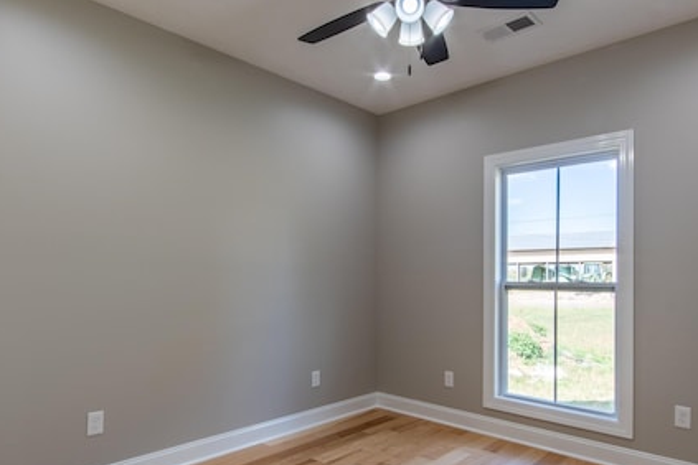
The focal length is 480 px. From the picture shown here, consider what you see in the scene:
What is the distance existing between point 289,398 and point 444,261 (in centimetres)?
166

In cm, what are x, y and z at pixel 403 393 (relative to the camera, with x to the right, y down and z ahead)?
(49, 144, 410)

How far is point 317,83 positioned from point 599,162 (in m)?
2.17

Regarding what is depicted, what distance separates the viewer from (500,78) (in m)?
3.65

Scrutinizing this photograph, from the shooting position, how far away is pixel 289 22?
9.83 ft

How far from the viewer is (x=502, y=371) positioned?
11.6 ft

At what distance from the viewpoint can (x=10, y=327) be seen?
244 cm

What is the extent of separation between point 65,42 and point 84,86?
9.1 inches

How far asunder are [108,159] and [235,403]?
69.5 inches

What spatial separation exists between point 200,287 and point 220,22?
1.65 m

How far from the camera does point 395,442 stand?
10.9 feet

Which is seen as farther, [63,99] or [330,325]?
[330,325]

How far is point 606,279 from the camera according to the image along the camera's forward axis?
121 inches

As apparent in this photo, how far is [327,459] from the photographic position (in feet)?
10.0

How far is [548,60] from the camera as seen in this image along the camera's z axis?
11.0 feet

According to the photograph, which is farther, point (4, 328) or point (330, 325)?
point (330, 325)

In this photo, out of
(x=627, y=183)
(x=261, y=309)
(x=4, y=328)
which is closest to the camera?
(x=4, y=328)

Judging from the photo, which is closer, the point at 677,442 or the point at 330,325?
the point at 677,442

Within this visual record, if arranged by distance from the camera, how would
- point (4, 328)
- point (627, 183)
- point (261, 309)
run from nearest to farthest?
point (4, 328) < point (627, 183) < point (261, 309)

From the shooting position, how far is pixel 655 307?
9.18ft

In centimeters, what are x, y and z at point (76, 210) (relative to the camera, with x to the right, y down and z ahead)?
(-148, -11, 270)

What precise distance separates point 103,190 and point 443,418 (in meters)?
2.96

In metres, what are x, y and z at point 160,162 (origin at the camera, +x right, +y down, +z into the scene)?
(-1.16, -0.42, 3.06)
